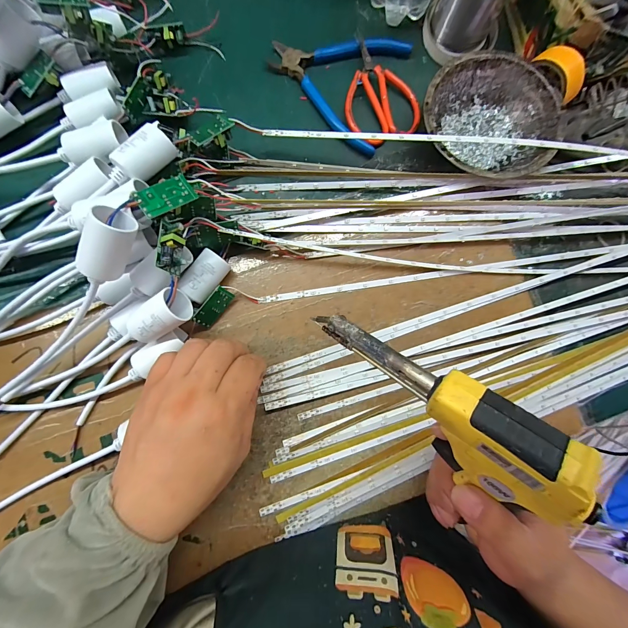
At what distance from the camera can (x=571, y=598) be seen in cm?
21.1

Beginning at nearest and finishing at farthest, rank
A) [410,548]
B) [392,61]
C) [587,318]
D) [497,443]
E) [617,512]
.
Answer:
[497,443]
[410,548]
[587,318]
[392,61]
[617,512]

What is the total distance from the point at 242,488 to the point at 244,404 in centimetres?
10.5

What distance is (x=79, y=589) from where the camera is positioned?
16.3 centimetres

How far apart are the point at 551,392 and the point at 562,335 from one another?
53 mm

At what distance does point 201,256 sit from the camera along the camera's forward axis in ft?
0.851

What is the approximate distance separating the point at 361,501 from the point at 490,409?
158 millimetres

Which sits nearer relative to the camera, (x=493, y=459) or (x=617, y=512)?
(x=493, y=459)

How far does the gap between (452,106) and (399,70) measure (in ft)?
0.230

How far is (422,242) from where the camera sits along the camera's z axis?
292 millimetres

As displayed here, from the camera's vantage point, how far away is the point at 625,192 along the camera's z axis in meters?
0.319

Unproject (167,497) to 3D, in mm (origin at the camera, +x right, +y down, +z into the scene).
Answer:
(-88, 110, 182)

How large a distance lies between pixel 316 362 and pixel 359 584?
159 mm

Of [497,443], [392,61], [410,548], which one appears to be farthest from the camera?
[392,61]

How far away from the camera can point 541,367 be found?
0.286m

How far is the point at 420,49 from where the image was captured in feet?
1.083

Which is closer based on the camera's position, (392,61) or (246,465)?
(246,465)

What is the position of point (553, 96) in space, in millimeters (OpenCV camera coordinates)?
(224, -204, 284)

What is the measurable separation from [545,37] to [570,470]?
15.51 inches

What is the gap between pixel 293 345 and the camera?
0.279 m

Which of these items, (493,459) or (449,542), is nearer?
(493,459)

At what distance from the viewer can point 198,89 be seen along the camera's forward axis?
302mm

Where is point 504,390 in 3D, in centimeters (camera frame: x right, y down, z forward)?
(18.0, 7.3, 28.7)
